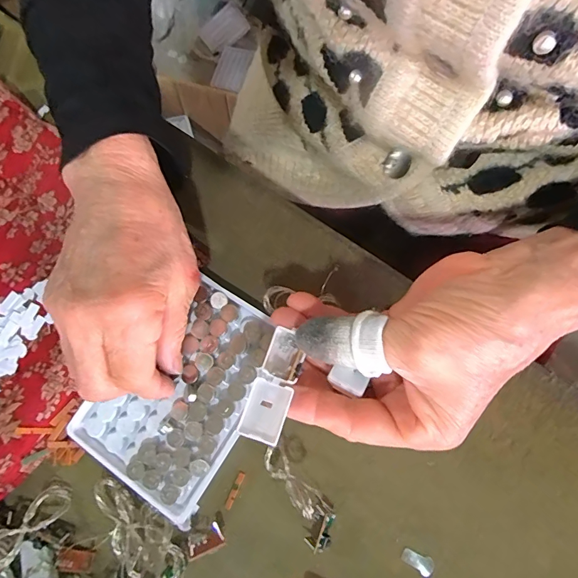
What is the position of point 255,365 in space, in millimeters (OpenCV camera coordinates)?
(-20, 47, 248)

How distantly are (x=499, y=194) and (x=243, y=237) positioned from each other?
174mm

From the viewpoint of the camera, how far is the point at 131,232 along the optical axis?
0.650 ft

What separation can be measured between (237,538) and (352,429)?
0.377 ft

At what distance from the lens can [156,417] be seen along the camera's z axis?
9.92 inches

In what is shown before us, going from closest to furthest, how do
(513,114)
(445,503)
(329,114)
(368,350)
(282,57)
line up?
(368,350), (513,114), (445,503), (329,114), (282,57)

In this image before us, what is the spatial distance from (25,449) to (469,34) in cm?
32.2

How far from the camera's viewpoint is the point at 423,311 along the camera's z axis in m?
0.174

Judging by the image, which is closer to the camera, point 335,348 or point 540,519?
point 335,348

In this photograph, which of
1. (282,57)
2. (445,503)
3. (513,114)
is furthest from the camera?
(282,57)

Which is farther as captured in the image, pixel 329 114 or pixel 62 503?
pixel 329 114

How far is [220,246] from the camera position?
0.281 m

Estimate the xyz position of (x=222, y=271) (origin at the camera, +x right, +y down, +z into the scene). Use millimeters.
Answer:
(-45, -12, 276)

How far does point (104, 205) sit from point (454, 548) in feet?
0.856

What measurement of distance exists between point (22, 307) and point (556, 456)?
0.345m

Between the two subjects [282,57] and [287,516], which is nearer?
[287,516]

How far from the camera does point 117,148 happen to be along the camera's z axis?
20.8cm

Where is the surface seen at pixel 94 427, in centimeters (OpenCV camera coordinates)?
(-12.1, 8.6, 25.5)

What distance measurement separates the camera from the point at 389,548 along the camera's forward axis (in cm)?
23.1

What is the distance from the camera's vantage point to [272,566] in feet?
0.774

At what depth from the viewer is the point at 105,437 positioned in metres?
0.253

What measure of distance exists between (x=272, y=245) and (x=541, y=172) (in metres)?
0.183

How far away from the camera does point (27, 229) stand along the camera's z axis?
29.4 cm
